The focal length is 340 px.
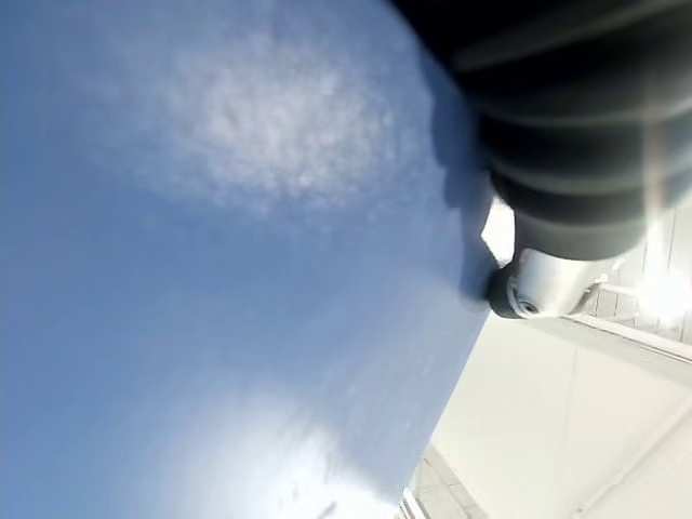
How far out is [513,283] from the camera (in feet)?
0.346

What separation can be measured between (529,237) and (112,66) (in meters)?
0.084

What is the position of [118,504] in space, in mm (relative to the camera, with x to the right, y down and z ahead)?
(-42, 40, 61)

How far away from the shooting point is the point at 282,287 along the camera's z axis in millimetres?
58

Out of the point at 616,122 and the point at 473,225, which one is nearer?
the point at 616,122

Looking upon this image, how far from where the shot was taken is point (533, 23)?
0.156 feet

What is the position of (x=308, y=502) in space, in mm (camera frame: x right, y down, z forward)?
(-12, 59, 90)

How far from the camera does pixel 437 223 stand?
80 millimetres

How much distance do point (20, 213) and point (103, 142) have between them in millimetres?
12

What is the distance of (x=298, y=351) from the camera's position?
67 millimetres

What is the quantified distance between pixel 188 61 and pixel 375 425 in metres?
0.091

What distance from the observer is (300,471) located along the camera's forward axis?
3.28 inches

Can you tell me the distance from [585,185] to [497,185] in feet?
0.060

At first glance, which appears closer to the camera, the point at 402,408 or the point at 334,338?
the point at 334,338

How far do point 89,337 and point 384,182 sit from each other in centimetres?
5.1

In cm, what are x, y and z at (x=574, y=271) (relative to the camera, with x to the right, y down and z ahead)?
(5.6, -0.2, 8.8)

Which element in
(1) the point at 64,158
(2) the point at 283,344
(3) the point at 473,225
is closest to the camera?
(1) the point at 64,158

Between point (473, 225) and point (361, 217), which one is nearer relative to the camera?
point (361, 217)

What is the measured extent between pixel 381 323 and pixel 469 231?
35 millimetres

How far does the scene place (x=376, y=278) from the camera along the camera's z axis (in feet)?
0.241

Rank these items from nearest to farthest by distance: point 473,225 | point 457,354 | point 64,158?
point 64,158 → point 473,225 → point 457,354

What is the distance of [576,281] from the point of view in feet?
0.302

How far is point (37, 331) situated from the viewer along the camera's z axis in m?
0.039
